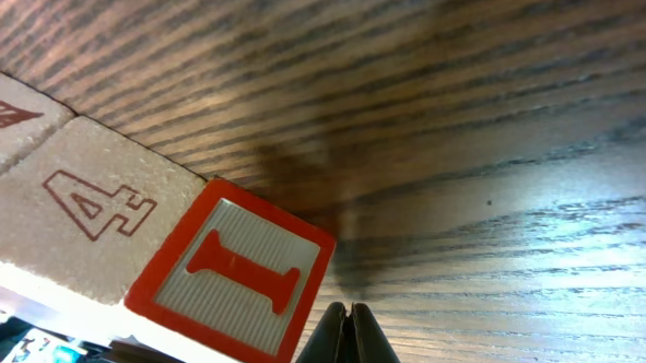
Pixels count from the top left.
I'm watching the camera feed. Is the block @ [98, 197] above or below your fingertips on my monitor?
above
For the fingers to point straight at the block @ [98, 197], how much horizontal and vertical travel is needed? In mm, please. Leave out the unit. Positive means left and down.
[46, -43]
